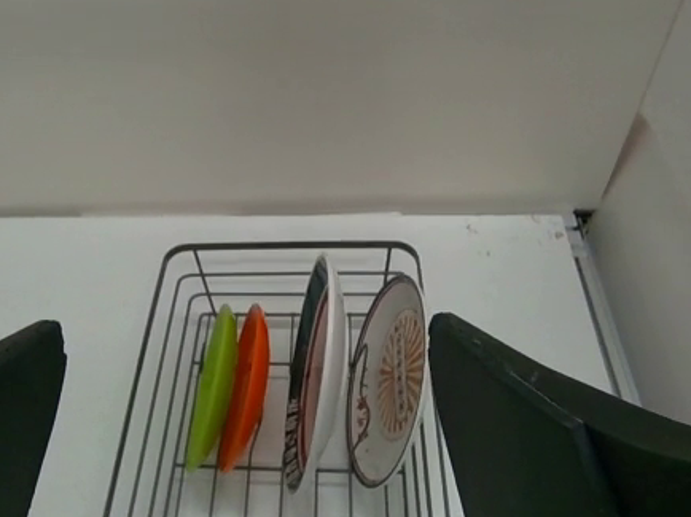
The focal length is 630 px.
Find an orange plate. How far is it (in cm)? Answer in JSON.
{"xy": [255, 353], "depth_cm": 49.9}
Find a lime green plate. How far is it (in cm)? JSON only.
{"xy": [220, 361], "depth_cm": 50.1}
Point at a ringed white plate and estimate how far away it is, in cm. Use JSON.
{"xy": [386, 398], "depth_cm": 54.2}
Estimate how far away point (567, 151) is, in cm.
70.5
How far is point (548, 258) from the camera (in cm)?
71.4
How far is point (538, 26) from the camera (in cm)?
60.1
